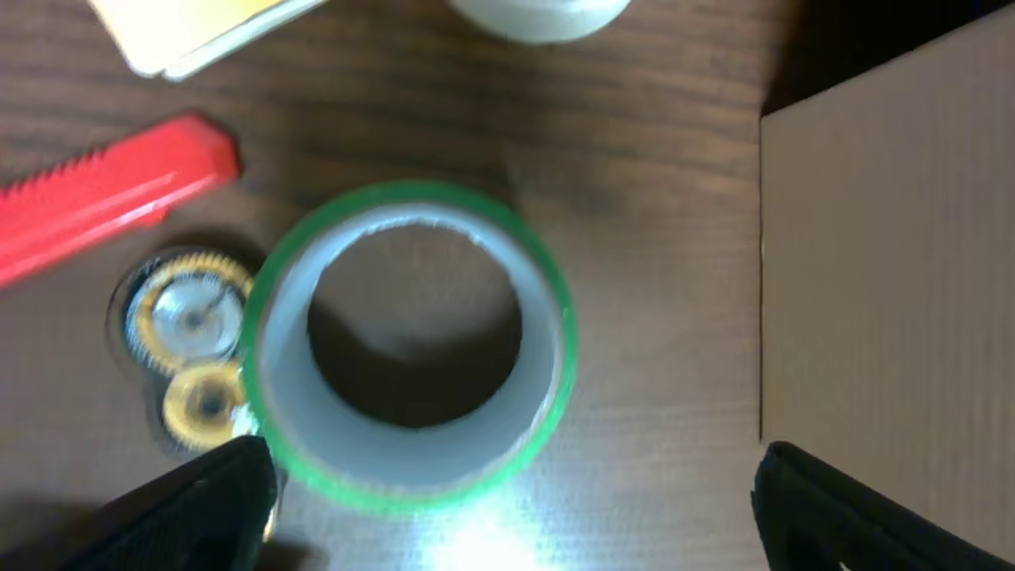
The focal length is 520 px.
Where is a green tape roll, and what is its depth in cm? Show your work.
Pixel: (389, 468)
Opposite edges: (346, 195), (470, 495)
Size in the image = √((470 - 346)² + (495 - 195)²) = 325 px
Real size ≈ 7.7 cm
Distance = focal length × real size / size in the image = 520 × 7.7 / 325 = 12.3 cm
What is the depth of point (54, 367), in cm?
16.9
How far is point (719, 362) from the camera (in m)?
0.21
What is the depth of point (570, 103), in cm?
19.3
